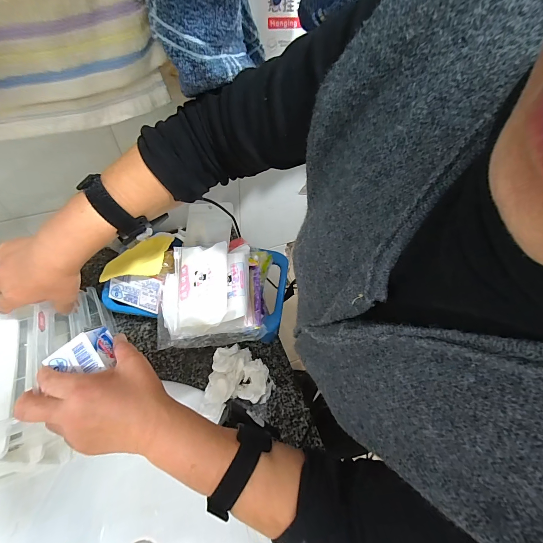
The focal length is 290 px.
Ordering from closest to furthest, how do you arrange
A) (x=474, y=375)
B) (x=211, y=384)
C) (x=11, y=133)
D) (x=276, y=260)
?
(x=474, y=375) → (x=11, y=133) → (x=211, y=384) → (x=276, y=260)

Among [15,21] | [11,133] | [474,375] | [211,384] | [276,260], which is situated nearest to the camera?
[474,375]

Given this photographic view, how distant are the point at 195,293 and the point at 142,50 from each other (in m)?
0.297

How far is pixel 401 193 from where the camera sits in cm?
18.8

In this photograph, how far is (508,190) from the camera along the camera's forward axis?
0.084m

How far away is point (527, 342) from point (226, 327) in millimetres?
403

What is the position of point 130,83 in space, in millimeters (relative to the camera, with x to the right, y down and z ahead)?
(-141, -188, 292)

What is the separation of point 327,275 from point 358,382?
97 mm

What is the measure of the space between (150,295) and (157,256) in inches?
2.62

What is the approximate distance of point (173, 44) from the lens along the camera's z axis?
0.780ft

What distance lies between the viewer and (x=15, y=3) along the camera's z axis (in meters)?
0.219

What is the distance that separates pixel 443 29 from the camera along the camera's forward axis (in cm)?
15.6

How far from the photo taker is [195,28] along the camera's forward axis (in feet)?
0.763

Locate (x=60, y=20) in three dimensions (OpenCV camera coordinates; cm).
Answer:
(-17.0, -20.3, 23.6)

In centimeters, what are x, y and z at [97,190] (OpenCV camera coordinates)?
(-17.9, -8.3, 30.0)

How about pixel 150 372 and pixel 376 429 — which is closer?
pixel 376 429

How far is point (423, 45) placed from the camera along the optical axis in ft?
0.536

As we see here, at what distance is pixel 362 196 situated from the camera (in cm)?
21.2

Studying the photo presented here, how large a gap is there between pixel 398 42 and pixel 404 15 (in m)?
0.012

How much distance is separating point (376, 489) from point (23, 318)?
46.0 cm

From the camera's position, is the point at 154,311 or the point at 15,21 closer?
the point at 15,21

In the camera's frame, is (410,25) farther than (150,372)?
No

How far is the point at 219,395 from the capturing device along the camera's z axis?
467 millimetres
